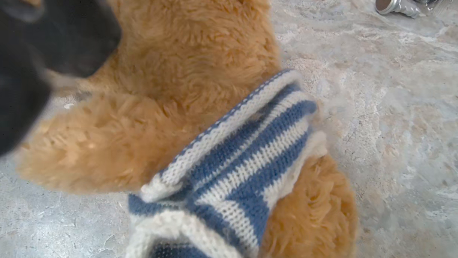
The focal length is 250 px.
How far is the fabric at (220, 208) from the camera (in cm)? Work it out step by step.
True span ≈ 4.5 cm
Edges: (165, 169), (261, 238)
Span in the image = √((261 − 165)² + (238 − 169)²) = 118 px
Depth = focal length × true span / span in the image = 250 × 4.5 / 118 = 9.5 cm
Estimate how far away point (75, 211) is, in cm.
20.2
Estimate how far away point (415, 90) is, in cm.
27.8
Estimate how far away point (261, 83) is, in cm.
12.2
